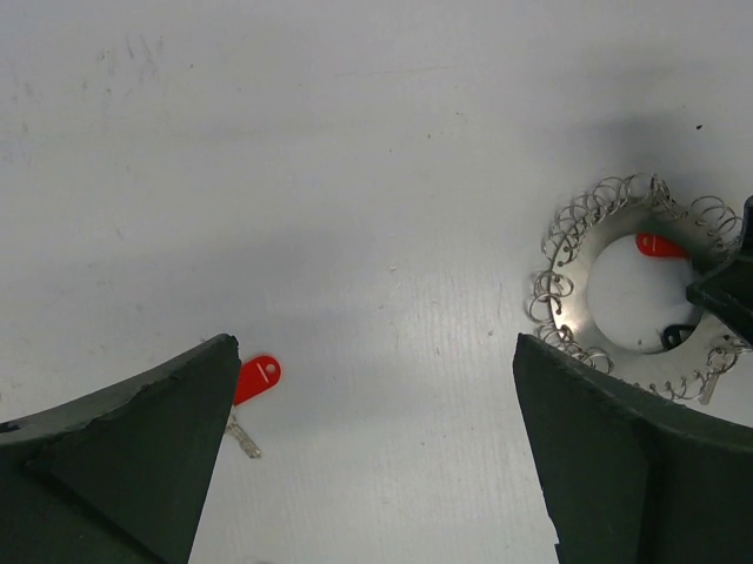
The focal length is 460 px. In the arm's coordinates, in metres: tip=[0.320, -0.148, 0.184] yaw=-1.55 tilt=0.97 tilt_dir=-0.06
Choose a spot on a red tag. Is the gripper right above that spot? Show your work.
Red tag: at (260, 373)
Spot straight below the gripper: (353, 334)
Gap right in the image ≈ -0.062 m
Gap up in the image ≈ -0.026 m
Image right, in the arm's axes = (cos(yaw), sin(yaw)) = (cos(-1.55), sin(-1.55)) = (0.021, -1.000)
Image up, in the arm's axes = (-sin(yaw), cos(yaw)) = (1.000, 0.021)
Move = gap right × image right + gap up × image up = -0.062 × (0.021, -1.000) + (-0.026) × (1.000, 0.021) = (-0.027, 0.061) m
New position = tip + move = (0.320, -0.148) + (-0.027, 0.061) = (0.293, -0.087) m
Distance to move = √((-0.027)² + 0.061²) = 0.067 m
Lined up (within 0.02 m)? 0.067 ≥ 0.02, so no
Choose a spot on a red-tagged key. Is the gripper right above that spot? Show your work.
Red-tagged key: at (654, 246)
Spot straight below the gripper: (353, 334)
Gap right in the image ≈ 0.218 m
Gap up in the image ≈ 0.063 m
Image right, in the arm's axes = (cos(yaw), sin(yaw)) = (cos(-1.55), sin(-1.55)) = (0.021, -1.000)
Image up, in the arm's axes = (-sin(yaw), cos(yaw)) = (1.000, 0.021)
Move = gap right × image right + gap up × image up = 0.218 × (0.021, -1.000) + 0.063 × (1.000, 0.021) = (0.068, -0.217) m
New position = tip + move = (0.320, -0.148) + (0.068, -0.217) = (0.388, -0.365) m
Distance to move = √(0.068² + (-0.217)²) = 0.227 m
Lined up (within 0.02 m)? 0.227 ≥ 0.02, so no
